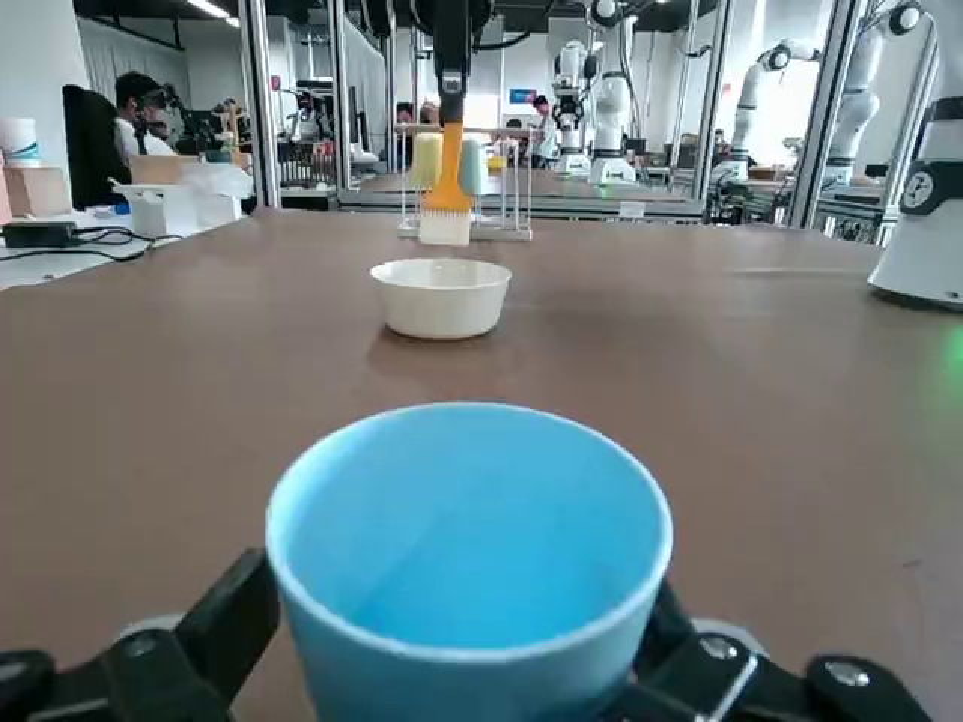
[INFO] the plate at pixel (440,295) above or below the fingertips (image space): above
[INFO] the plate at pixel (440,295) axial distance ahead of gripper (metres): 0.299
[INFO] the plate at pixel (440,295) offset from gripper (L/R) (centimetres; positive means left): 3.0
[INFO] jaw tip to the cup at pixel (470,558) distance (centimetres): 0.5
